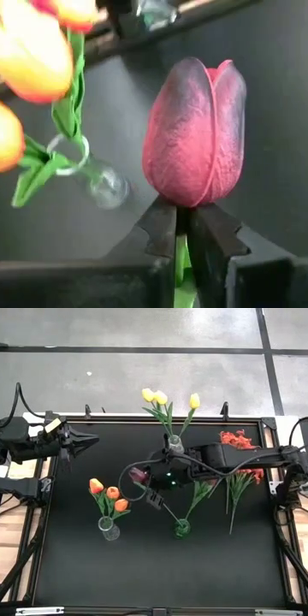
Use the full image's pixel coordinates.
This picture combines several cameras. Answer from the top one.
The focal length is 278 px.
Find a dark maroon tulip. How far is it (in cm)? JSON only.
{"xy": [196, 133], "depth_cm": 8.7}
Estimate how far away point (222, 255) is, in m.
0.06
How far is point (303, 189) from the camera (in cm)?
36.6
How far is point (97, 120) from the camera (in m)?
0.46
